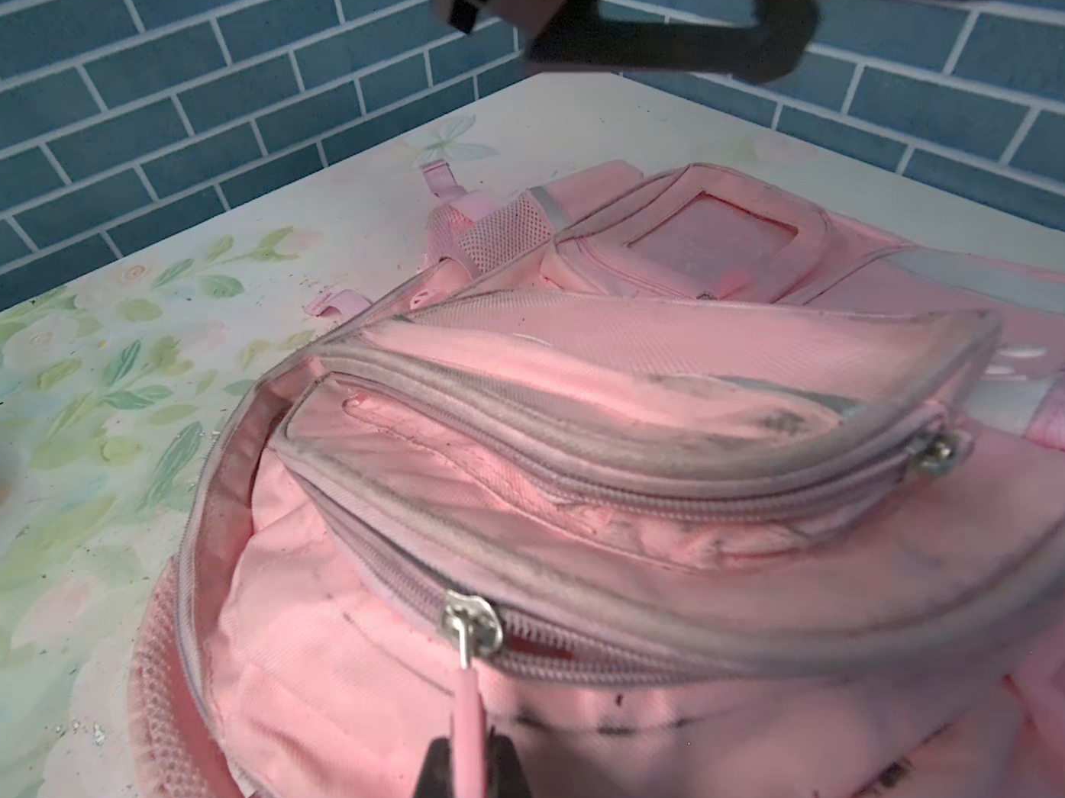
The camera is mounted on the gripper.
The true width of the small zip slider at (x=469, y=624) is 0.5 in.
